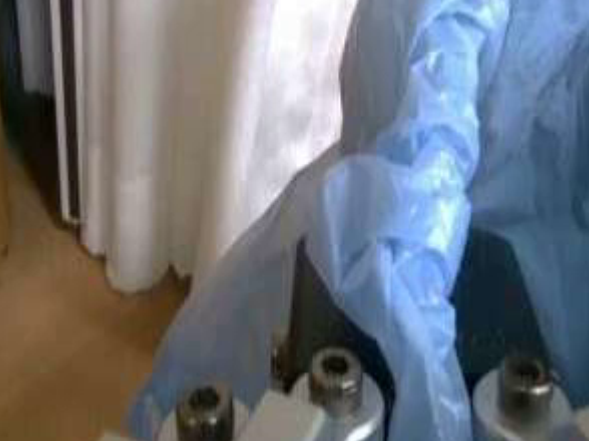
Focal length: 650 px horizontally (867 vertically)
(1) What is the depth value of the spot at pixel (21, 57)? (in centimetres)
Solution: 55.8 cm
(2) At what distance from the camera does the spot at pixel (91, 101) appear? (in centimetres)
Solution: 44.6 cm
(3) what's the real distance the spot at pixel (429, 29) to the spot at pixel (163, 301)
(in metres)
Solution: 0.465 m
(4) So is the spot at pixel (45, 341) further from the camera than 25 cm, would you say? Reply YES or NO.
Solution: YES
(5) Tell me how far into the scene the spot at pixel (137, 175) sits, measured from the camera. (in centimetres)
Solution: 45.9 cm
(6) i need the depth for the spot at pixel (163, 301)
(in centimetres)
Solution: 53.4 cm
